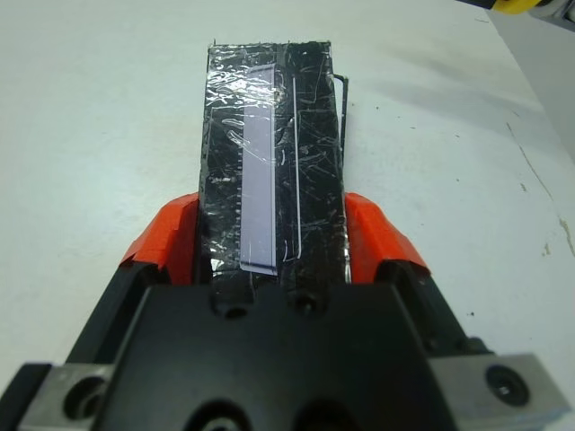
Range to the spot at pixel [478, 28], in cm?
33.9cm

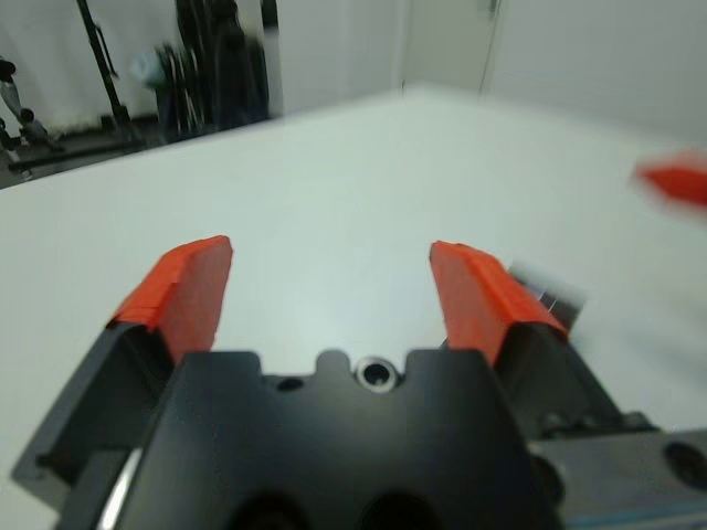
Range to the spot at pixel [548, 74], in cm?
243.0cm

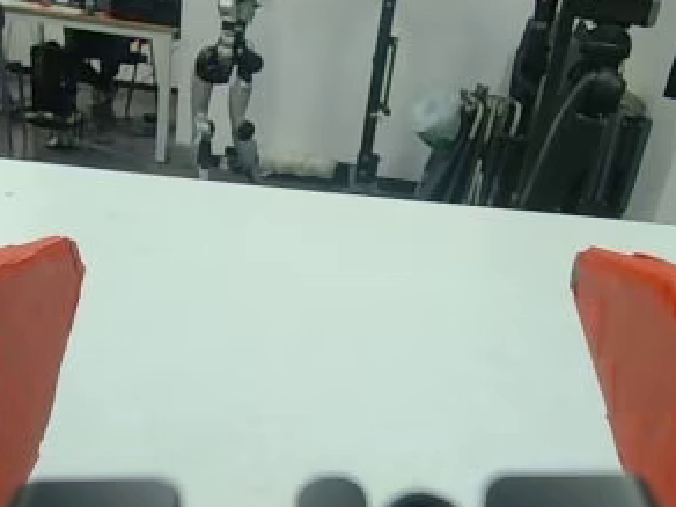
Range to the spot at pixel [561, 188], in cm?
272.6cm

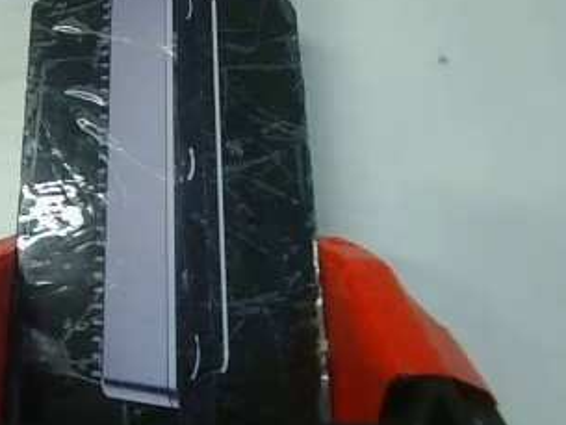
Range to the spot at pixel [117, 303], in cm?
9.7cm

